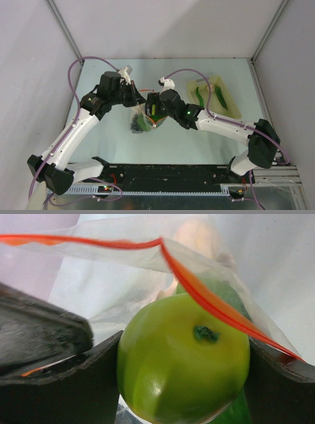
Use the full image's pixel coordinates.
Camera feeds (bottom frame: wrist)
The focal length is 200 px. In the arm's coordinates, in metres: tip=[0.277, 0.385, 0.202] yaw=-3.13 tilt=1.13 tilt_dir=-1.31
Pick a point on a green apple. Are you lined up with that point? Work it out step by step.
Green apple: pixel (181, 358)
Going straight down, the gripper lands at: (182, 335)
Offset right in the image ≈ 0.028 m
Offset up in the image ≈ -0.015 m
Image right, in the arm's axes = (cos(yaw), sin(yaw)) = (cos(-3.13), sin(-3.13)) = (-1.000, -0.012)
Image up, in the arm's axes = (-sin(yaw), cos(yaw)) = (0.012, -1.000)
Move = offset right * image right + offset up * image up = 0.028 * (-1.000, -0.012) + (-0.015) * (0.012, -1.000) = (-0.028, 0.015) m
Target = tip + move = (0.277, 0.385) + (-0.028, 0.015) = (0.249, 0.400) m
Length of the move = sqrt((-0.028)^2 + 0.015^2) = 0.032 m
Lined up (within 0.02 m)? 0.032 >= 0.02, so no
